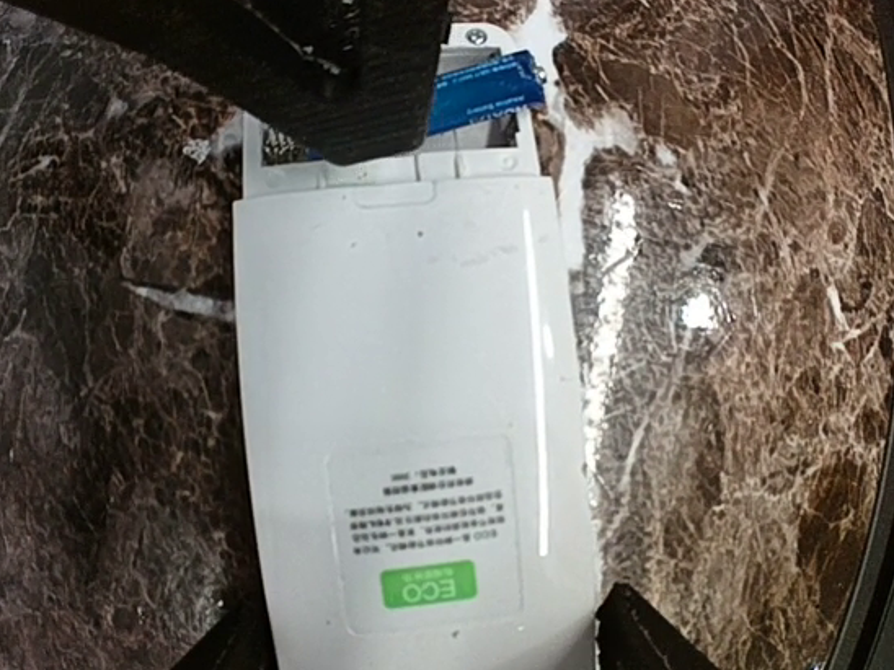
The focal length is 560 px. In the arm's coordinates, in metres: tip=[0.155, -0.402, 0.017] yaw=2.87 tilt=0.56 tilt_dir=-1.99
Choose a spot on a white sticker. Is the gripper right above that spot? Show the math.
White sticker: at (424, 515)
Where the gripper would land: (440, 619)
Offset right in the picture: about -0.003 m
Offset up in the picture: about 0.023 m
Picture right, in the arm's axes = (cos(yaw), sin(yaw)) = (cos(2.87), sin(2.87)) = (-0.963, 0.268)
Picture up, in the arm's axes = (-sin(yaw), cos(yaw)) = (-0.268, -0.963)
Move = offset right * picture right + offset up * picture up = -0.003 * (-0.963, 0.268) + 0.023 * (-0.268, -0.963) = (-0.003, -0.023) m
Goal = tip + move = (0.155, -0.402) + (-0.003, -0.023) = (0.152, -0.425) m
Distance to move = sqrt((-0.003)^2 + (-0.023)^2) = 0.023 m
Lined up (within 0.02 m)? 0.023 >= 0.02, so no
